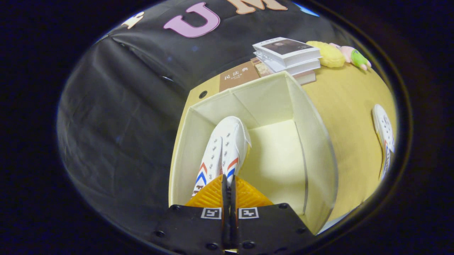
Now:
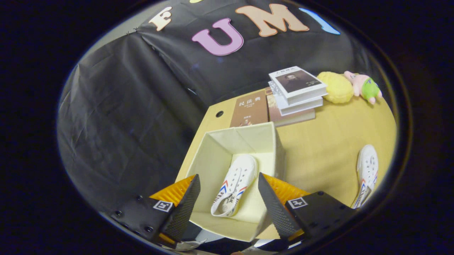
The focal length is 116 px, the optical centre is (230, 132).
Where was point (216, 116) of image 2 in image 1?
[199, 97]
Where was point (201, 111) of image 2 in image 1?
[182, 98]
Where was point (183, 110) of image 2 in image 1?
[161, 100]
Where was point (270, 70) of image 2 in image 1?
[252, 43]
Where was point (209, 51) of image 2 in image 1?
[183, 35]
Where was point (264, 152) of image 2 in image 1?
[272, 122]
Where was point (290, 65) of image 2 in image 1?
[272, 38]
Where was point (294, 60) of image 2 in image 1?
[276, 35]
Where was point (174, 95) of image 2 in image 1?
[149, 86]
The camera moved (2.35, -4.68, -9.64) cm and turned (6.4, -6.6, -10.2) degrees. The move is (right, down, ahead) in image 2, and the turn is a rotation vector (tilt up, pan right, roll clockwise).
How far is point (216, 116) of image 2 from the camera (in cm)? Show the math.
Same point in image 1: (199, 97)
Lens distortion: too large to triangulate
Depth by eye ~ 72.3 cm
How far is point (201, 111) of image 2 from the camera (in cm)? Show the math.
Same point in image 1: (182, 98)
Lens distortion: too large to triangulate
Depth by eye ~ 95.2 cm
